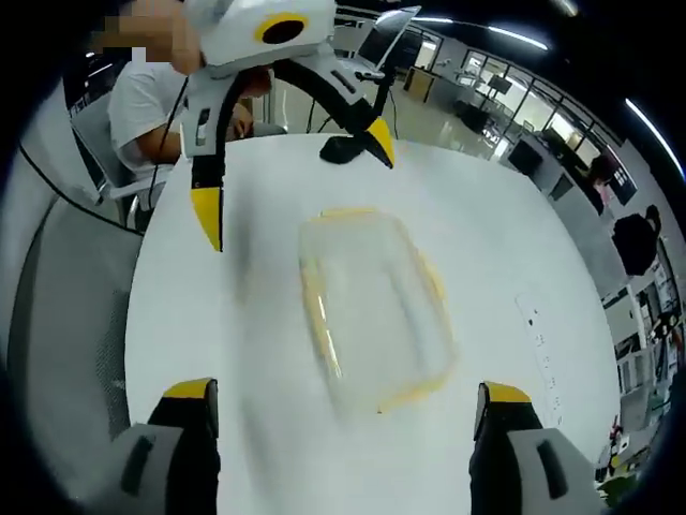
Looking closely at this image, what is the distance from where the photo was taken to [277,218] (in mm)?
294

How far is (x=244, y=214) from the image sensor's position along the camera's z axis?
0.950 feet

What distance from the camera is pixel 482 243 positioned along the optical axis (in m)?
0.346

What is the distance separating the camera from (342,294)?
0.834ft

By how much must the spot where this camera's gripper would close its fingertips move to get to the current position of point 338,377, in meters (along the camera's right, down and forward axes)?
(-0.017, 0.047, 0.080)

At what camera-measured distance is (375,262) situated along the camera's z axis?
284 mm

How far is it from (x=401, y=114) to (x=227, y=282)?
3.547 metres

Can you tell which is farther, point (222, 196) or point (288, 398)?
point (288, 398)

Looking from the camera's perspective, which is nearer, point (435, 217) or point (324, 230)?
point (324, 230)

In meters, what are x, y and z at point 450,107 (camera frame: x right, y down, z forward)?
(2.229, -3.459, 3.377)

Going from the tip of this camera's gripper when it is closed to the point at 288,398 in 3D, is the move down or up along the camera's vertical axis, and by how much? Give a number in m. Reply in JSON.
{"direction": "down", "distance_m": 0.065}

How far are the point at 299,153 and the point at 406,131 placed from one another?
8.580 feet

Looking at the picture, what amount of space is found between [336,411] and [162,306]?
23.0 cm

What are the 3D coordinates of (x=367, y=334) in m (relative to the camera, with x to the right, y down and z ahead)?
(0.025, 0.065, 0.235)

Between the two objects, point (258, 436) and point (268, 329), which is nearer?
point (258, 436)

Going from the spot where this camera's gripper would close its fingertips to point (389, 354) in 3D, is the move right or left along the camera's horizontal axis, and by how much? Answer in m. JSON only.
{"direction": "right", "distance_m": 0.038}

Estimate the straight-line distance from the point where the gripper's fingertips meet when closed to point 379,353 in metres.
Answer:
0.107

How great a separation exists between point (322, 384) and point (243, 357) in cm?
8.3

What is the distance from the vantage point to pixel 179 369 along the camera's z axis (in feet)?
0.579

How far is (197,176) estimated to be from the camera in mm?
118

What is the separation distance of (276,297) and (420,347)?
6.72 inches

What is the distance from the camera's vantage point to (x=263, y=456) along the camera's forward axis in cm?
15.3

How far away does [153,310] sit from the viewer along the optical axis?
199 mm

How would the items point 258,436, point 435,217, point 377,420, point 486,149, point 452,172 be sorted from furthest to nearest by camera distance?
point 486,149 → point 452,172 → point 435,217 → point 377,420 → point 258,436

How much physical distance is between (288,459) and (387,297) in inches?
8.25

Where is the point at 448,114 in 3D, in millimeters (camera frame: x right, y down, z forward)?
(2168, -3299, 3446)

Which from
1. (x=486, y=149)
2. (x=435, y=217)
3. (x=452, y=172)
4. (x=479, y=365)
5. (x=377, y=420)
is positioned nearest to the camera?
(x=377, y=420)
